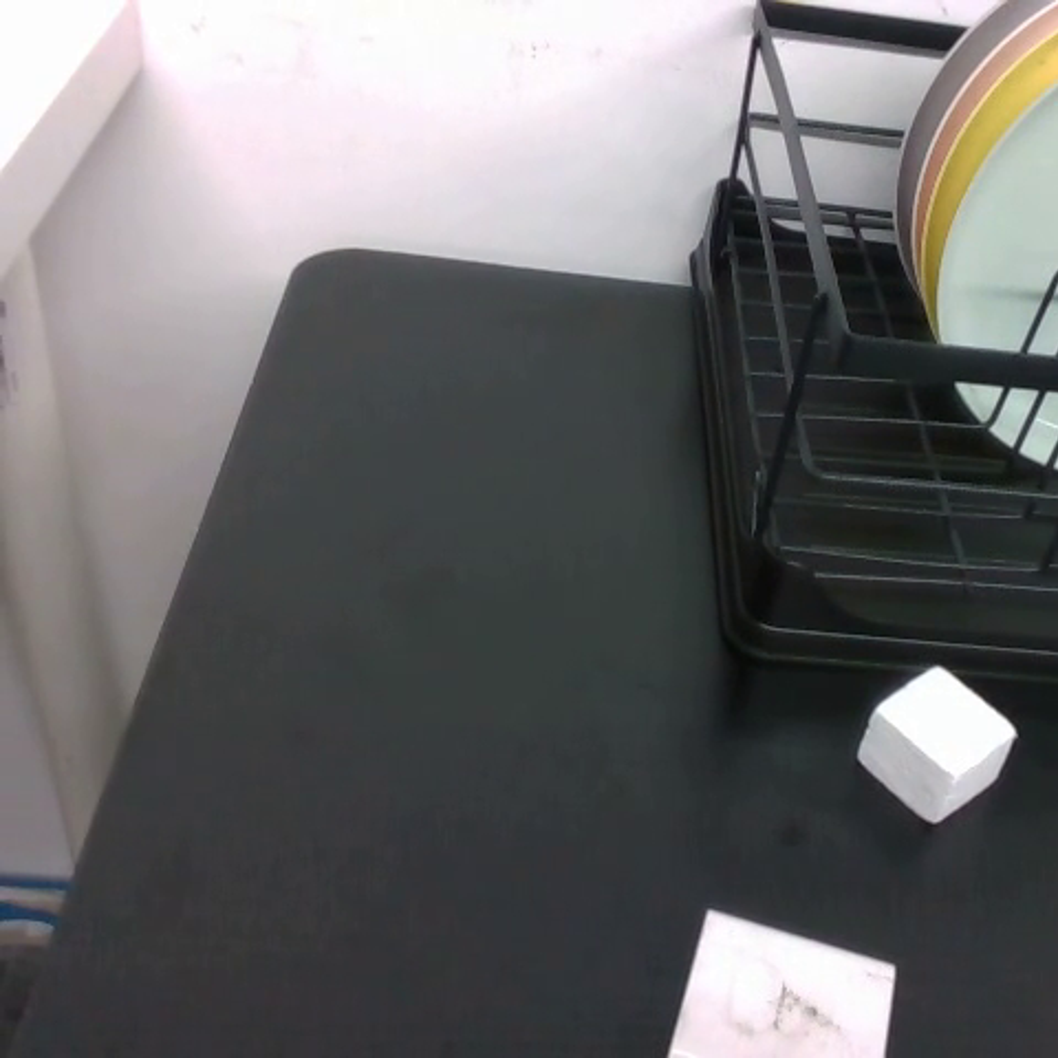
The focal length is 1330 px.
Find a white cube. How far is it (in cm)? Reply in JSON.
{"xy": [937, 743], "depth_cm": 43.6}
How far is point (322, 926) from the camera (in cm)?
37.8
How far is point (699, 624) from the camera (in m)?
0.500
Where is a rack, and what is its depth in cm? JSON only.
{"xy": [889, 538], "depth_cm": 52.9}
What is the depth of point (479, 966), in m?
0.377
